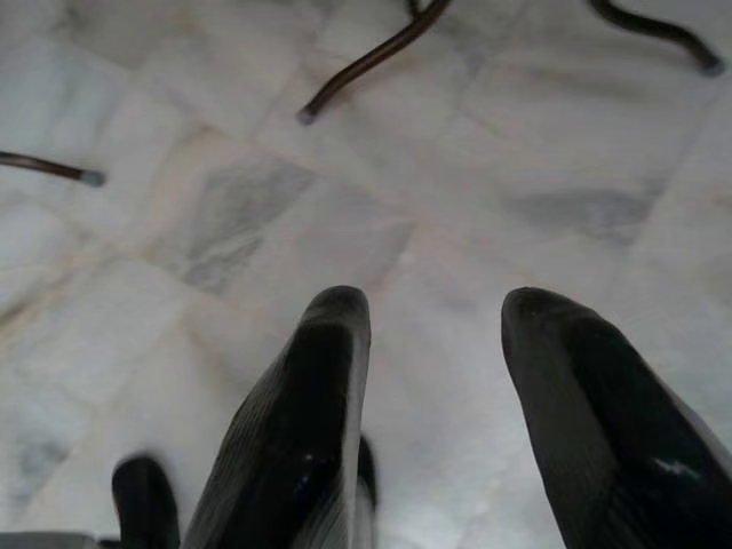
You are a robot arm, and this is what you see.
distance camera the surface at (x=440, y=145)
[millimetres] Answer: Approx. 768mm
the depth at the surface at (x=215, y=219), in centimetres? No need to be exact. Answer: Approx. 76cm
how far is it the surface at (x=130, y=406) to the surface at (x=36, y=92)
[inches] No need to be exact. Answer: Approx. 25in
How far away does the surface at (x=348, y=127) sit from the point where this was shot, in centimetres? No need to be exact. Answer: Approx. 79cm
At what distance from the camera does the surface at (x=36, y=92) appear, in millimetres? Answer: Approx. 873mm
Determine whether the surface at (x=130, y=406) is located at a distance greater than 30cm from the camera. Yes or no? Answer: Yes
